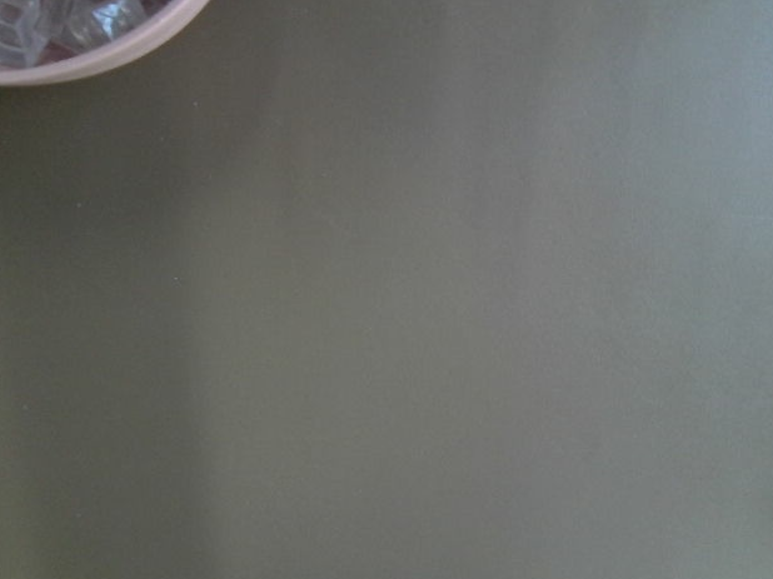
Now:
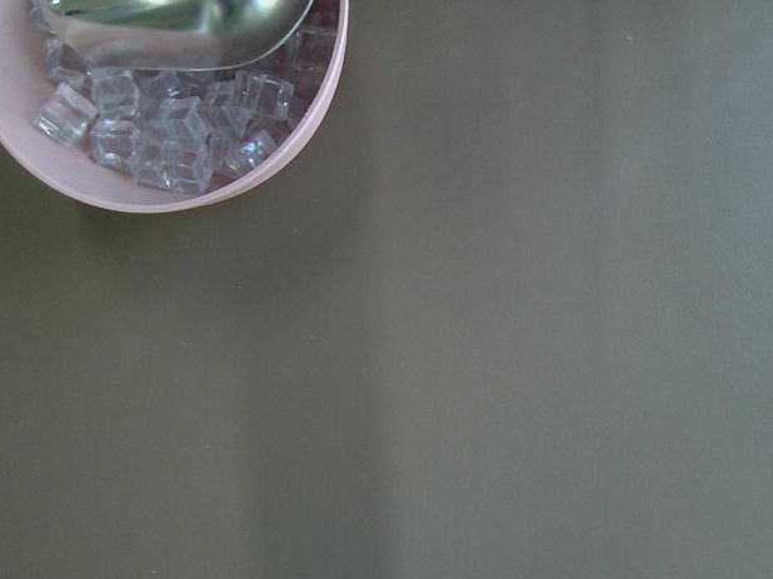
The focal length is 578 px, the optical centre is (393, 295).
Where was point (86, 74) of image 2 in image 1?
out of view
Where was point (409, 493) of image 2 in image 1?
[282, 435]
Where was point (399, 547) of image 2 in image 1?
[270, 495]
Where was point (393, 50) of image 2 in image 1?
out of view
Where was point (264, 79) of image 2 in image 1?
out of view
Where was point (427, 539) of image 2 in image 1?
[302, 485]
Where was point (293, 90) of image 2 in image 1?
out of view
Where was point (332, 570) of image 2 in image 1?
[189, 525]
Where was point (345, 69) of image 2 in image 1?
out of view
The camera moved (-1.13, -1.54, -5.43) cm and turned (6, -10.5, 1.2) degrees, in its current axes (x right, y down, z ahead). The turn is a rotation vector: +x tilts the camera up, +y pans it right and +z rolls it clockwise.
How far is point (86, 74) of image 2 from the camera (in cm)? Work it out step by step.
In image 1: out of view, so can't triangulate
Depth: about 32.2 cm
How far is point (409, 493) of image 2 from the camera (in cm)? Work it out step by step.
In image 1: (282, 435)
Lens distortion: small
Corrected for the turn = (282, 435) rotated by (-6, 10.5, -1.2) degrees = (391, 499)
Disparity in x = 391 - 409 = -18 px
Pixels from centre = 391 - 393 = -2 px
Depth = (focal length * move right - pixels from centre * move ahead) / disparity = (578 * (-1.13) - (-2) * (-5.43)) / (-18) = (-653.14 - 10.86) / (-18) = -664 / (-18) = 36.9 cm
